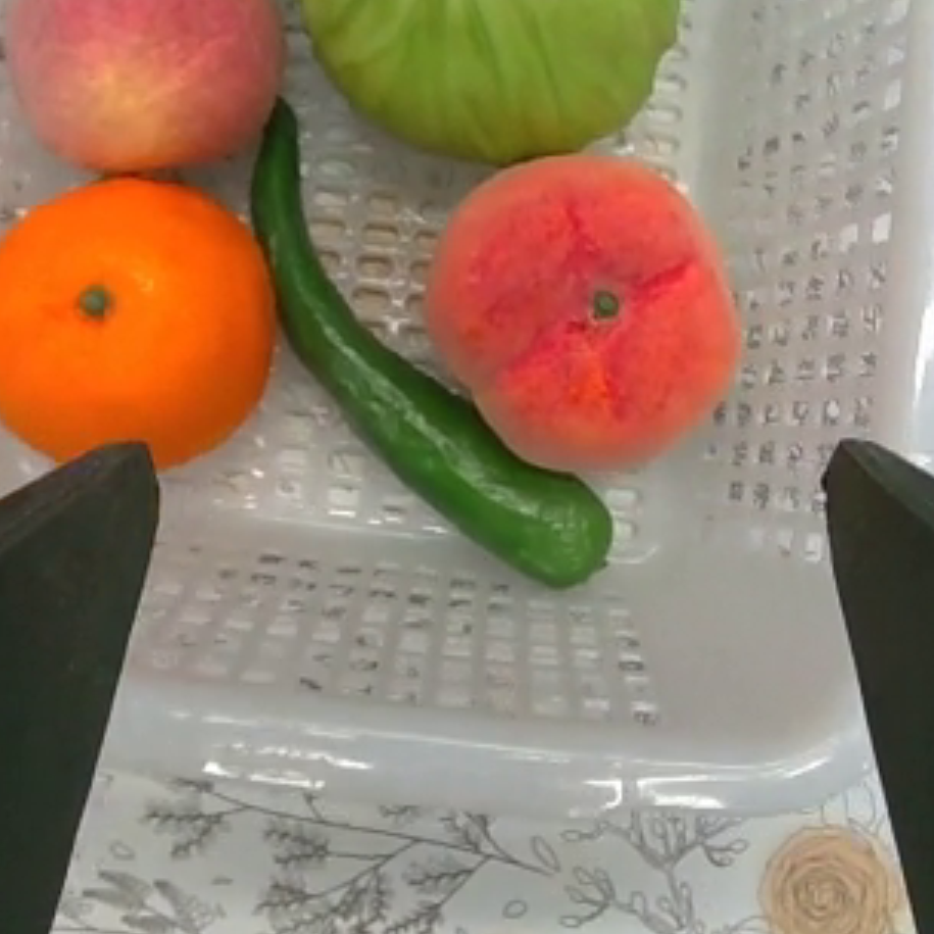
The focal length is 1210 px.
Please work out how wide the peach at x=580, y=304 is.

about 68 millimeters

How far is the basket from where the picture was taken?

about 277 millimeters

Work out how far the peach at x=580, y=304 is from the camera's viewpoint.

about 275 millimeters

